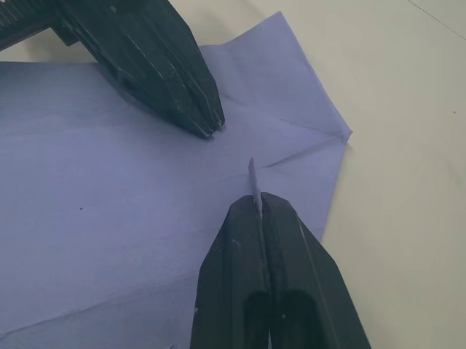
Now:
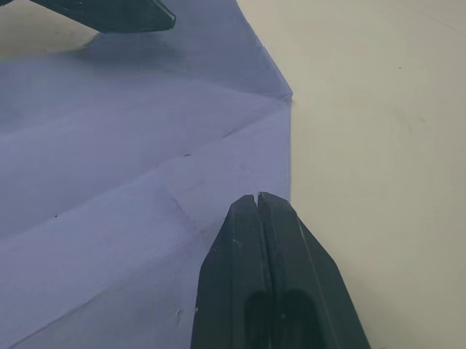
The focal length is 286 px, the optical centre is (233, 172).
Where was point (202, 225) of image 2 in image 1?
hidden
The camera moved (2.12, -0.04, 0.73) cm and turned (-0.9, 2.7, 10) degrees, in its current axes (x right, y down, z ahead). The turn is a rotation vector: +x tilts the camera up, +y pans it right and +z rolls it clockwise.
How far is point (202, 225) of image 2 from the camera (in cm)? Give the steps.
In image 1: hidden, so can't triangulate
Estimated depth ≈ 10.2 cm
